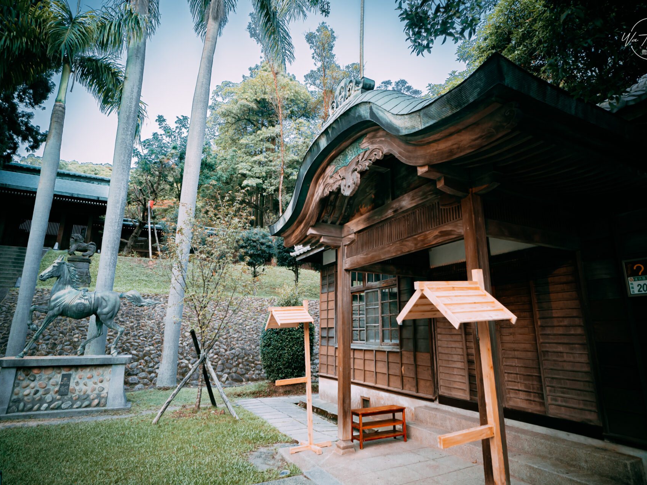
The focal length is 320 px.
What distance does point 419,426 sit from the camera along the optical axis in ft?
15.7

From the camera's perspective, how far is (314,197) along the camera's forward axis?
14.9 feet

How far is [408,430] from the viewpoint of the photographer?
192 inches

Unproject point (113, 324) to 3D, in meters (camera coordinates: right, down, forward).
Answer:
(-5.11, 1.99, 8.00)

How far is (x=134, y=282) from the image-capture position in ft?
51.4

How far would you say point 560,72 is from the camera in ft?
14.1

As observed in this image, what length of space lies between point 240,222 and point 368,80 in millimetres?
5031

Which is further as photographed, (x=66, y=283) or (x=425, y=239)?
(x=66, y=283)

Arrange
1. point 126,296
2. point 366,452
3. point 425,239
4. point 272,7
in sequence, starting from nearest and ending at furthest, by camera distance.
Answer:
point 425,239
point 366,452
point 126,296
point 272,7

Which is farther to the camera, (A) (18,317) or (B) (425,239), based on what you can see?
(A) (18,317)

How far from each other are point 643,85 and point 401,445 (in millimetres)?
5130

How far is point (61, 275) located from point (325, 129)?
7.22 metres

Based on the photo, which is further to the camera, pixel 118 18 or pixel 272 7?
pixel 272 7

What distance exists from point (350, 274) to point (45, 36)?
1165cm

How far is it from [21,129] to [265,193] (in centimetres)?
1302

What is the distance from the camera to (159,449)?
456 centimetres

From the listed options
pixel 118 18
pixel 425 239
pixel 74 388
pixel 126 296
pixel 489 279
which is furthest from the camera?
pixel 118 18

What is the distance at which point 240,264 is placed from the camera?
8.49m

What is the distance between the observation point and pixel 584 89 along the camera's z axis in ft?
12.1

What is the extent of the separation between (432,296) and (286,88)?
25.0m

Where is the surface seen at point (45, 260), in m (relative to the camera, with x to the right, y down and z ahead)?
(-13.32, 0.86, 15.81)

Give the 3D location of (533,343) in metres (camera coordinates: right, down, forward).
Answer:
(2.70, 1.30, 4.12)

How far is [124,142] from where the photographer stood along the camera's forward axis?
381 inches
